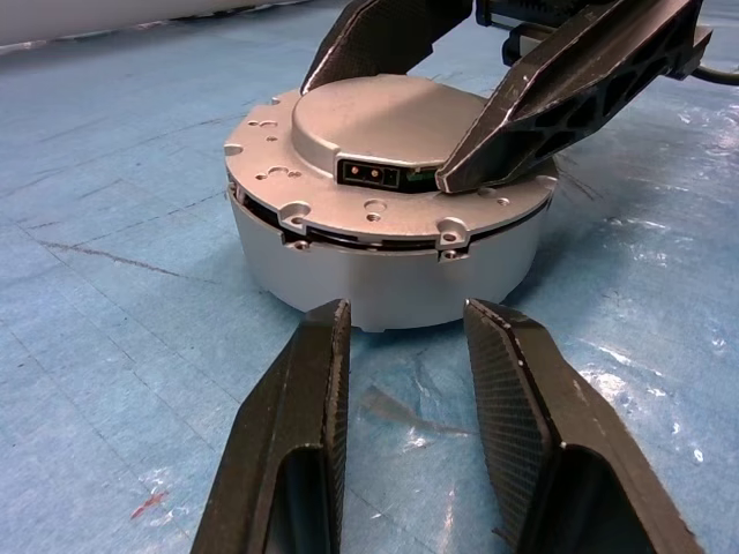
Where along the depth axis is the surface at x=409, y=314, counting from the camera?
105 millimetres
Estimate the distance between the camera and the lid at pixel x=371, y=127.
116 millimetres
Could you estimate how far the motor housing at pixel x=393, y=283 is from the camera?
99 millimetres
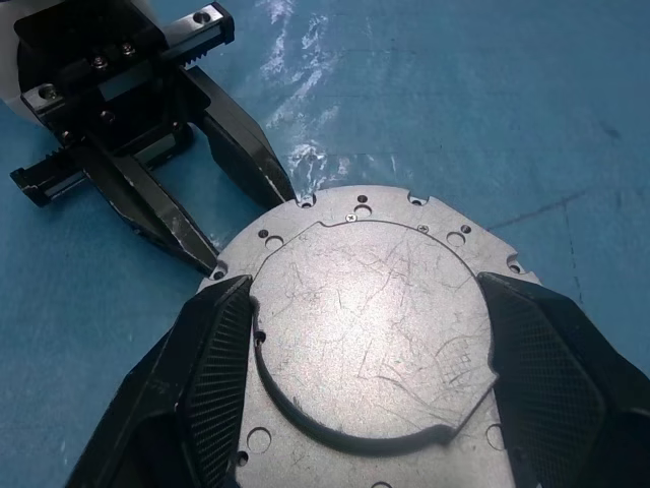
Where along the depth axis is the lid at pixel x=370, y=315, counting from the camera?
93 millimetres
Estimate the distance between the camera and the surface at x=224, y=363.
78 millimetres
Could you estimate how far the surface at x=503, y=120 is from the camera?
183 millimetres
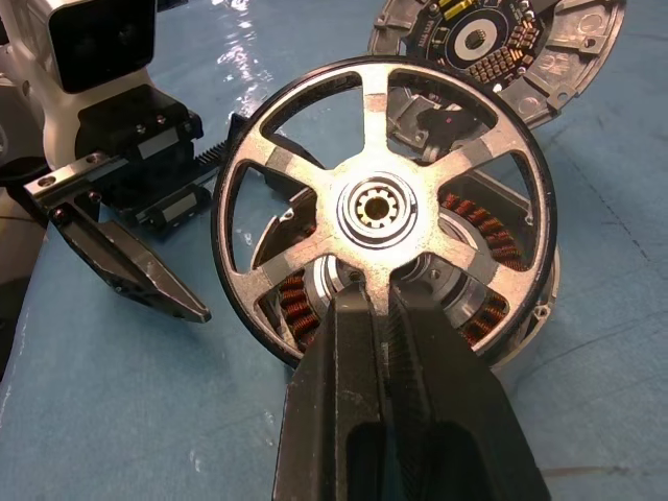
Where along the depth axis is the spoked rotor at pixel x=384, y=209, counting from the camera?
98 millimetres
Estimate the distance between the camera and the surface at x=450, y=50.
149 millimetres
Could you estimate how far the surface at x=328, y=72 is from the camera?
99 millimetres
